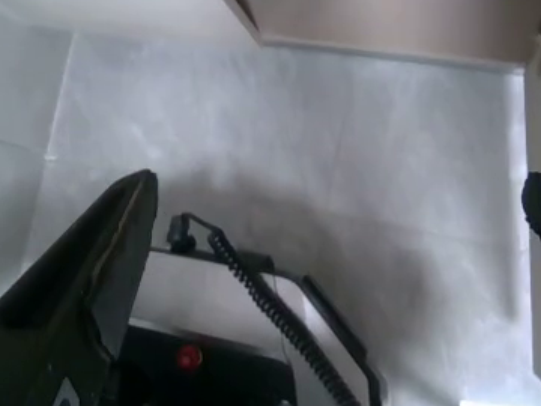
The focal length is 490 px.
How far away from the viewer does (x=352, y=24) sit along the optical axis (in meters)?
0.67

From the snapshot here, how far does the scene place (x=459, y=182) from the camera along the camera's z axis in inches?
29.16

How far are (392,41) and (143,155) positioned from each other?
0.49 m

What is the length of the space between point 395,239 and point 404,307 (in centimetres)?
10.8

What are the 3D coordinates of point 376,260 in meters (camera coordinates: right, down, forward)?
(0.170, 0.092, 0.777)

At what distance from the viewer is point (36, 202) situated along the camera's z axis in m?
0.97

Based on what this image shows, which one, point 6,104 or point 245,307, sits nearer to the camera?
point 245,307

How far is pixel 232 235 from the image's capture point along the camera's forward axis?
33.54 inches

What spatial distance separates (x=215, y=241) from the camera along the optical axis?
1.989 ft

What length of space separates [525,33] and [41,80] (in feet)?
2.63

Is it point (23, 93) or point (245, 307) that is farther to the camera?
point (23, 93)

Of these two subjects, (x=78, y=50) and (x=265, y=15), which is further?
(x=78, y=50)

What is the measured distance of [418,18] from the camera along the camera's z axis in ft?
2.12

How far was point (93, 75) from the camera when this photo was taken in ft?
3.09

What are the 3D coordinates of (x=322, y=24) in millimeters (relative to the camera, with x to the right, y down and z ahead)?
(74, -252, 686)

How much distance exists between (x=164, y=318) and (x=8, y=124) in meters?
0.49

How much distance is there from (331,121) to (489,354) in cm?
44.2

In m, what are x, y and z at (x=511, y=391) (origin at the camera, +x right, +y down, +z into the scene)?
(0.366, 0.287, 0.722)

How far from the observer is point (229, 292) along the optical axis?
0.59m

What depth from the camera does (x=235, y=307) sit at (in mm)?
586

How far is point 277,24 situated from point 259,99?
16.4 centimetres
